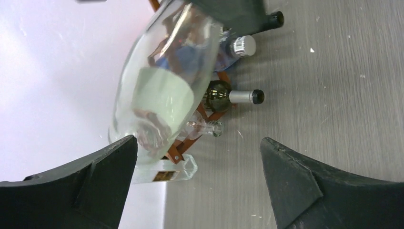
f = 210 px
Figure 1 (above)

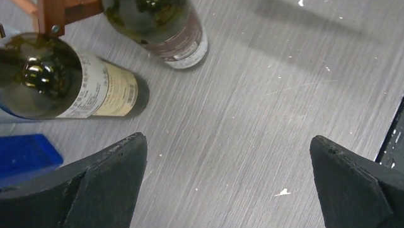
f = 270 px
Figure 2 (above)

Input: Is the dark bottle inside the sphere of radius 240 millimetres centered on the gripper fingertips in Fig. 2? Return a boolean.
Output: true
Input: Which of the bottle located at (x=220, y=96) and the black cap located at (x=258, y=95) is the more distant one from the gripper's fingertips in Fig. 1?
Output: the bottle
